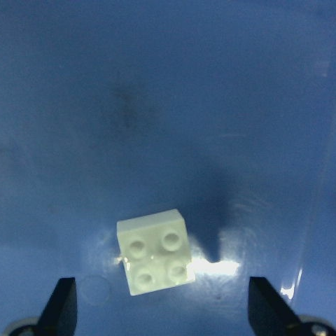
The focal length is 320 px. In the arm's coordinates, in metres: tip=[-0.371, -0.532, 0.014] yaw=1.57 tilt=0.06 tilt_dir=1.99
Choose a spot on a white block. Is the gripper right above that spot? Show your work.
White block: pixel (157, 252)
Where the gripper would land: (164, 285)
Gap right in the picture: about -0.003 m
Gap up in the picture: about 0.018 m
Picture right, in the arm's axes = (cos(yaw), sin(yaw)) = (cos(1.57), sin(1.57)) = (0.001, 1.000)
Picture up, in the arm's axes = (-sin(yaw), cos(yaw)) = (-1.000, 0.001)
Move = gap right * picture right + gap up * picture up = -0.003 * (0.001, 1.000) + 0.018 * (-1.000, 0.001) = (-0.018, -0.003) m
Target = tip + move = (-0.371, -0.532) + (-0.018, -0.003) = (-0.389, -0.535) m
Length of the move = sqrt((-0.018)^2 + (-0.003)^2) = 0.018 m
Lined up (within 0.02 m)? 0.018 < 0.02, so yes
